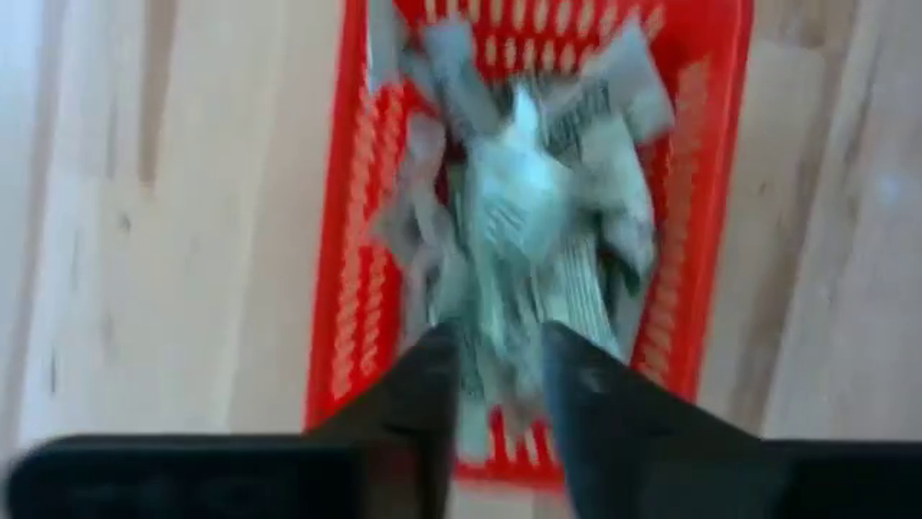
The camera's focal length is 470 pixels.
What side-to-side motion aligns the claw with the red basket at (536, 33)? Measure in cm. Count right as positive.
1.2
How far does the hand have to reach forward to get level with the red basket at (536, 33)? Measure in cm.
6.3
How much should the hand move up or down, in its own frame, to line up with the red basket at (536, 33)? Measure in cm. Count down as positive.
-7.3
